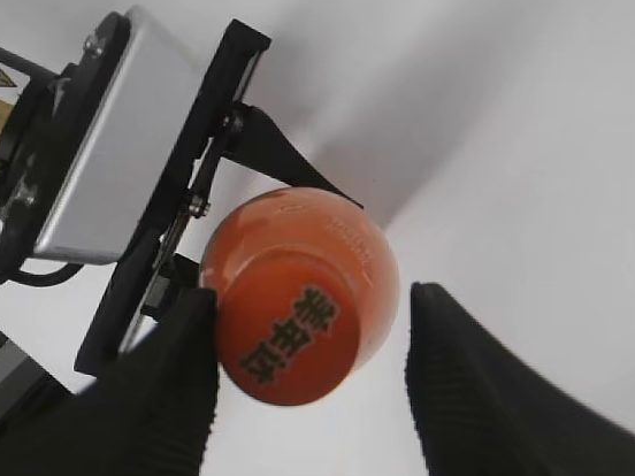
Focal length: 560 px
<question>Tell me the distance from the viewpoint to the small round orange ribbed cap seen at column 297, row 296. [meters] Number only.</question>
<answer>0.11</answer>
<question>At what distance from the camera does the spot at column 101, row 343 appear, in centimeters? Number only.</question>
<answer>24</answer>
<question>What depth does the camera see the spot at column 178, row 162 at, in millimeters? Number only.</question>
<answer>210</answer>
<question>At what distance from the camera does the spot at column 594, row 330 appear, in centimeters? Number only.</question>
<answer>35</answer>
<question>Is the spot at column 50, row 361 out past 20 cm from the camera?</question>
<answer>Yes.</answer>
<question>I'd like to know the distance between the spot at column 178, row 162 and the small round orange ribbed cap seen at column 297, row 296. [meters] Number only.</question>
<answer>0.12</answer>
